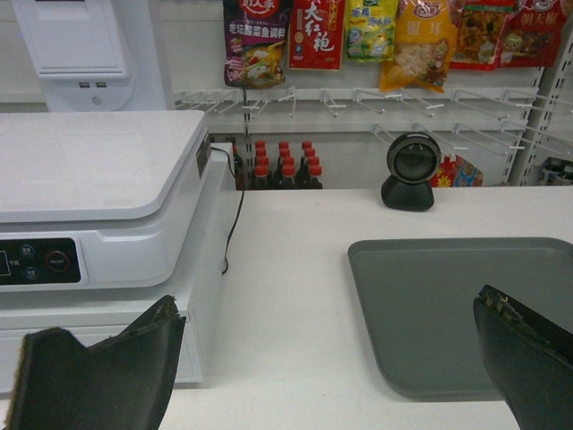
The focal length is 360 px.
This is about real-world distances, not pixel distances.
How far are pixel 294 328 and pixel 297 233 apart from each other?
0.21m

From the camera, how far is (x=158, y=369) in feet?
0.28

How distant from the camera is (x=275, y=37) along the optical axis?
923 millimetres

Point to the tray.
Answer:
(438,305)

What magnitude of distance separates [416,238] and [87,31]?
1.834 ft

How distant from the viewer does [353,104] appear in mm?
1064

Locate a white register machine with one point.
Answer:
(98, 202)

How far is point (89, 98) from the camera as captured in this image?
0.53 metres

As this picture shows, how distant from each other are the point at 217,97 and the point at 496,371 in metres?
1.04

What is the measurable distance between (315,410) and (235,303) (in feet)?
0.55

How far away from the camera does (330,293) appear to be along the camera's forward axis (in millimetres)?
465

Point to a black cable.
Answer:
(235, 215)

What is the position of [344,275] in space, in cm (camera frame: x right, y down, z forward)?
(6.6, 7.5, 49.8)

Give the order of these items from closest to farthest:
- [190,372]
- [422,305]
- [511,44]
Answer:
[190,372]
[422,305]
[511,44]

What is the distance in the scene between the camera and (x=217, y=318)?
16.71 inches

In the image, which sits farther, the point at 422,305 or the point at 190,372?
the point at 422,305

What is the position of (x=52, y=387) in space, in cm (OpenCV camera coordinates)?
(-4.3, 3.0, 6.3)

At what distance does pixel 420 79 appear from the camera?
1001mm

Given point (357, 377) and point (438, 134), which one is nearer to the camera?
point (357, 377)

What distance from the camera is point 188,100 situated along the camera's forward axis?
1.02m
